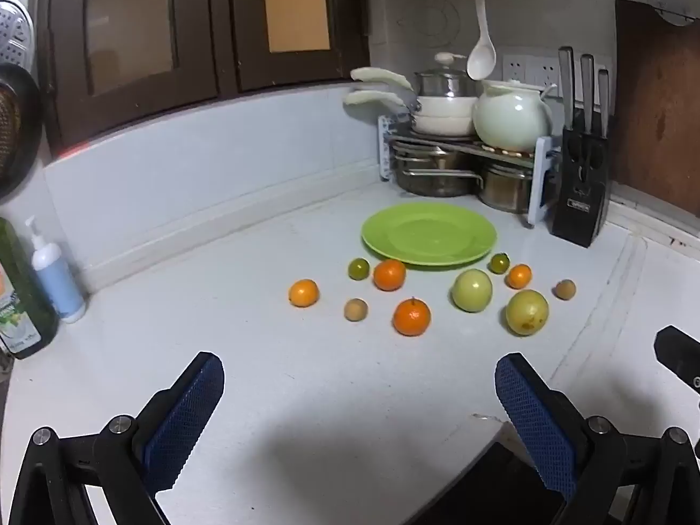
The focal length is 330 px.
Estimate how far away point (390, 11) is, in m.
0.625
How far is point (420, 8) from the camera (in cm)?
60.2
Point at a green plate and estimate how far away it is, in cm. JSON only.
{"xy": [436, 234], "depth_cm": 53.5}
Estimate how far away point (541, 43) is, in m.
0.519
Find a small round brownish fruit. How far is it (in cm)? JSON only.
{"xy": [566, 287], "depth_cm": 36.2}
